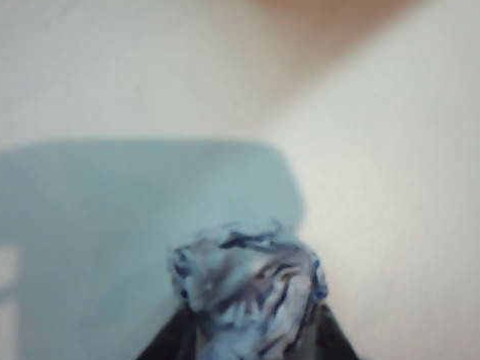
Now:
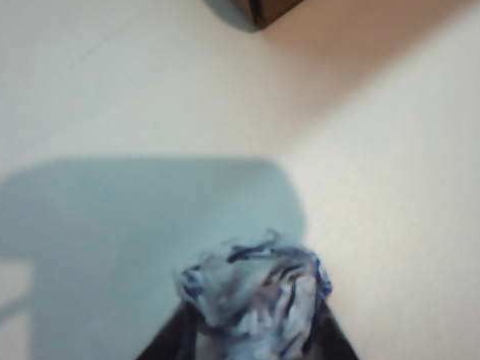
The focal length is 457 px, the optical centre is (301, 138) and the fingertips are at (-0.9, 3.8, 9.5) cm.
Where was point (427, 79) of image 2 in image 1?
[421, 47]
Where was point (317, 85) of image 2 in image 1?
[307, 50]
